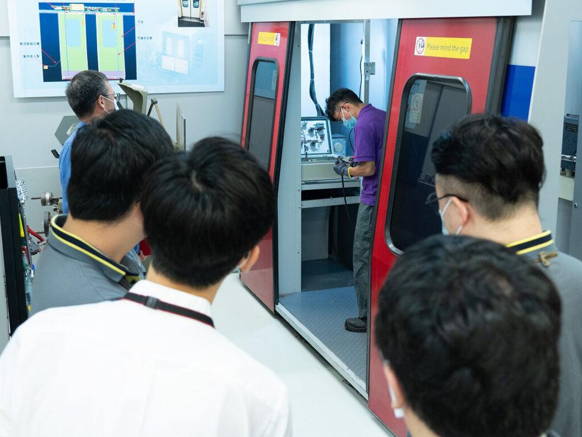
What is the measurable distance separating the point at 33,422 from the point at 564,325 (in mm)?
1133

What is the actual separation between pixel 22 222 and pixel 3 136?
2571 millimetres

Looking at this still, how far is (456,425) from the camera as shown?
2.84ft

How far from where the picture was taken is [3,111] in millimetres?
4978

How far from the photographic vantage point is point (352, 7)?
3472 millimetres

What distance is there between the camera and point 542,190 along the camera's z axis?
8.07ft

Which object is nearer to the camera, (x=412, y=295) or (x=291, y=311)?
(x=412, y=295)

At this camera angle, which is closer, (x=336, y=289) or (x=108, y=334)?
(x=108, y=334)

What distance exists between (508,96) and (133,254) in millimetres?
1478

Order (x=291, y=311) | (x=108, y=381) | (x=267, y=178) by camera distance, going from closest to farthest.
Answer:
(x=108, y=381) → (x=267, y=178) → (x=291, y=311)

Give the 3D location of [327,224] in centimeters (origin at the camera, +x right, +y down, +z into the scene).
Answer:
(31, 5, 574)

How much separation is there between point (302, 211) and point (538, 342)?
478cm

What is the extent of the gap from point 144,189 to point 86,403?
412 millimetres

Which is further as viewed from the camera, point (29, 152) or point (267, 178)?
point (29, 152)

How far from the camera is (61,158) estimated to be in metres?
3.44

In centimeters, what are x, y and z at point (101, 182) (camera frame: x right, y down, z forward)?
(-46, -9, 164)

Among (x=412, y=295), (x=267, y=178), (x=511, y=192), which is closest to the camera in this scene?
(x=412, y=295)

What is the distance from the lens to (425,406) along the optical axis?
2.90 ft

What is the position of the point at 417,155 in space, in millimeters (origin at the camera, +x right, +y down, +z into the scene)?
(576, -289, 3036)

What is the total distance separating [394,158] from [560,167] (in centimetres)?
74

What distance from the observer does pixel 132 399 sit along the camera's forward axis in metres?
1.09

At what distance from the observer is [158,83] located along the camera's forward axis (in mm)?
5340

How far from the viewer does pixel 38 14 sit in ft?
16.1
